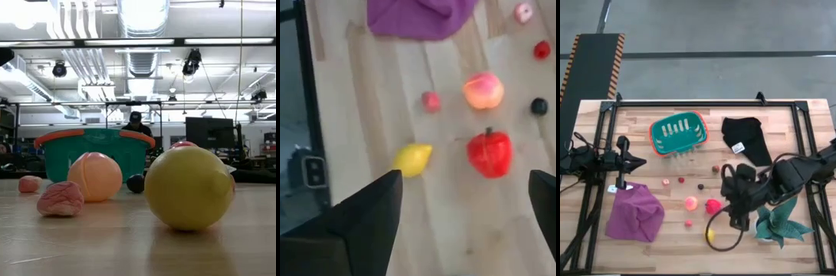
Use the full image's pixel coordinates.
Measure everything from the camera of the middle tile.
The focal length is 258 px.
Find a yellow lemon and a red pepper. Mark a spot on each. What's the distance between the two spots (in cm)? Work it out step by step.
Yellow lemon: pixel (413, 160), depth ≈ 34.2 cm
Red pepper: pixel (489, 152), depth ≈ 32.1 cm
Offset across the image ≈ 9.8 cm
Depth offset = 34.2 - 32.1 = 2.1 cm
Distance = sqrt(offset across the image^2 + depth offset^2) = sqrt(9.8^2 + 2.1^2) = 10.0 cm
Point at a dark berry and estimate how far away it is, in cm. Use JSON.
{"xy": [538, 105], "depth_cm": 35.3}
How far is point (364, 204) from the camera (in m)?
0.07
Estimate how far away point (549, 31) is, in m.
0.39
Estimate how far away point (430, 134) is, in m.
0.38
